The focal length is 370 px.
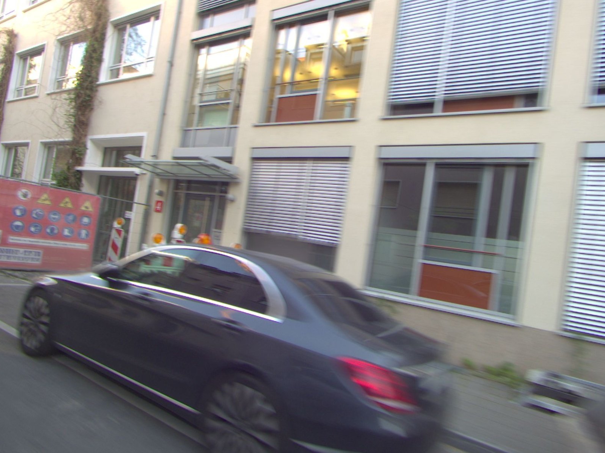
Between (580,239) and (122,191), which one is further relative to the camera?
(122,191)

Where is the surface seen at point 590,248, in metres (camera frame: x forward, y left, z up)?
(5.24, -4.09, -0.31)

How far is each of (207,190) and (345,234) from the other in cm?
591

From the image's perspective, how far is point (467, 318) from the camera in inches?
230

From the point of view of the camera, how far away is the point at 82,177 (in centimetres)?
1263

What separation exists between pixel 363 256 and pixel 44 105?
569 inches

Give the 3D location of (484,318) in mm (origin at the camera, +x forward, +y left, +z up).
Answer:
(5692, -2808, -1370)

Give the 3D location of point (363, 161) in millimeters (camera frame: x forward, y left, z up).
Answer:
(7140, -1167, 1187)

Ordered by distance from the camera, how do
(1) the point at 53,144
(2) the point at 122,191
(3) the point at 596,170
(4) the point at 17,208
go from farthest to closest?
(1) the point at 53,144
(2) the point at 122,191
(4) the point at 17,208
(3) the point at 596,170

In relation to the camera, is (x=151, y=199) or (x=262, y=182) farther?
(x=151, y=199)

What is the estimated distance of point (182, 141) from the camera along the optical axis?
33.9ft

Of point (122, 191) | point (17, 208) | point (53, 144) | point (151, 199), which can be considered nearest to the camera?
point (17, 208)

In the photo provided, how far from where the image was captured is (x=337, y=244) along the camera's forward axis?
287 inches

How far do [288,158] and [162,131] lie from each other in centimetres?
452

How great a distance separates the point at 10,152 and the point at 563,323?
20.1m

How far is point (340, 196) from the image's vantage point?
24.2 ft

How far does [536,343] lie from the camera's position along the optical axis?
5312 mm

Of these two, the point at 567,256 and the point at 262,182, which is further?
the point at 262,182

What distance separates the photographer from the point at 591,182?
5.29 metres

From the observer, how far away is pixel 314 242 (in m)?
7.54

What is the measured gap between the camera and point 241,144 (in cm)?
890

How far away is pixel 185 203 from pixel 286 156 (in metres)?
3.42

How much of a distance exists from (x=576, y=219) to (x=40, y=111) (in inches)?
691
